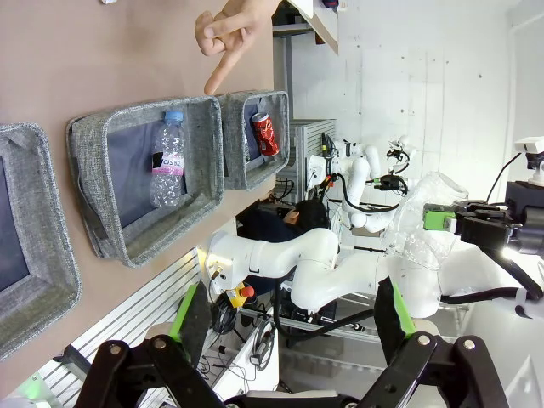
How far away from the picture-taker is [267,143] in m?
0.88

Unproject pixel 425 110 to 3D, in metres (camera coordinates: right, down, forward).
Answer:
(1.637, -1.077, 2.999)

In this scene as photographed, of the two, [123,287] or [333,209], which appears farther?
[333,209]

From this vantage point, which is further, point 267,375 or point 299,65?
point 299,65

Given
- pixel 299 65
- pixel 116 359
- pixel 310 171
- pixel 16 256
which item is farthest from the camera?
pixel 299 65

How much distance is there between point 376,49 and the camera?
2993 millimetres

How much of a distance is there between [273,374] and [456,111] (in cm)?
308.7

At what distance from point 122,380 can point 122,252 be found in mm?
328

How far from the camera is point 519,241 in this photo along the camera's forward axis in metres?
0.28

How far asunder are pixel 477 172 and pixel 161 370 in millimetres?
3675

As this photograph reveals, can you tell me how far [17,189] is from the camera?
0.912ft

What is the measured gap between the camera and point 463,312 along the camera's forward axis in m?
3.58

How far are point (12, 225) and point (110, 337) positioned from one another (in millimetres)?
443

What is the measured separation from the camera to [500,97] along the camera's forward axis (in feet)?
8.27

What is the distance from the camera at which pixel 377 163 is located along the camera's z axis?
232.6 centimetres

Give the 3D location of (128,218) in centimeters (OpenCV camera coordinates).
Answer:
(-24.7, 1.7, 47.5)

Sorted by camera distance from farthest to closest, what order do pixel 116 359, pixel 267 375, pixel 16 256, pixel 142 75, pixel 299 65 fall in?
pixel 299 65 → pixel 267 375 → pixel 142 75 → pixel 16 256 → pixel 116 359

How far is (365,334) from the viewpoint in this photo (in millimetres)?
2736

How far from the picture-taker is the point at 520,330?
2.08 m

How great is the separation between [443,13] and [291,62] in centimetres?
191.1

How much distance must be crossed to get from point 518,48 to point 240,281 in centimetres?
334.1

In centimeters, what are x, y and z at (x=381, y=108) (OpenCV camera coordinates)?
(118.2, -113.5, 321.6)

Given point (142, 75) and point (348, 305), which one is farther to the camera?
point (348, 305)
